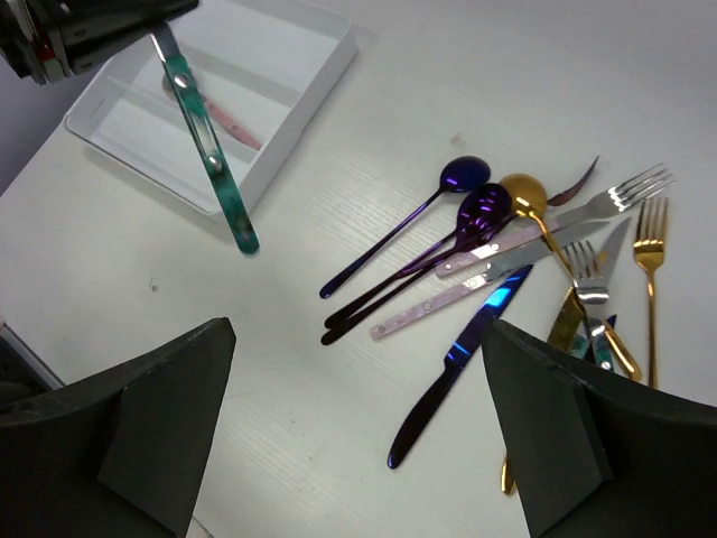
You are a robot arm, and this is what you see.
Question: Is the spot at pixel <636, 363> in excess of 600 millimeters from the lens? Yes or no?
Answer: No

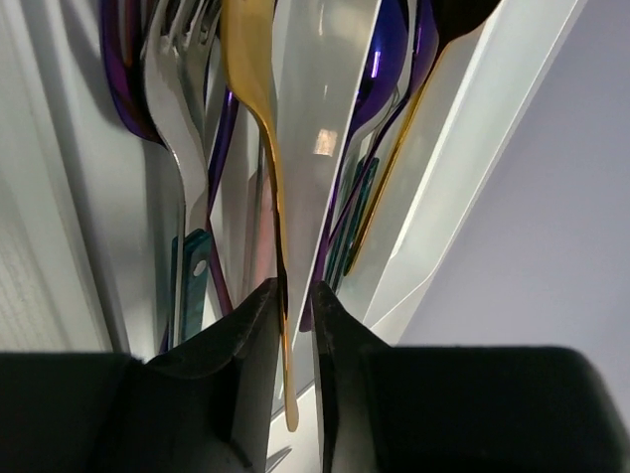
Question: Is the spot at pixel <256, 360> in excess of 50 millimeters from the lens? Yes or no?
Answer: Yes

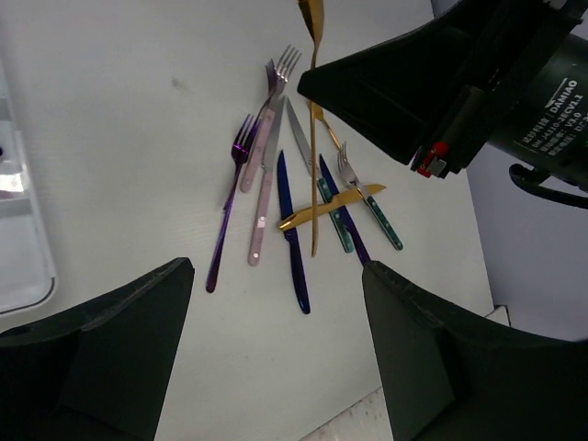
Question: Is the spot at pixel <250, 124> in excess of 340 millimeters from the lens? Yes or no?
Answer: Yes

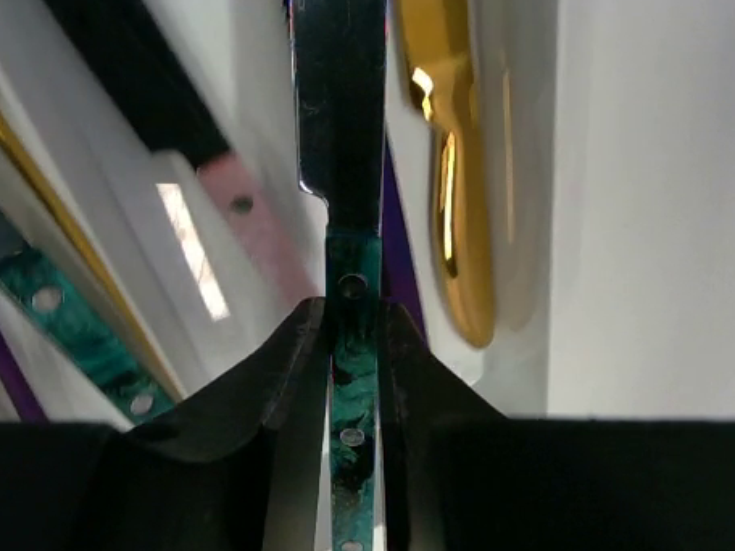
Question: Is the spot at pixel <29, 5> in excess of 200 millimeters from the lens? Yes or no?
Answer: No

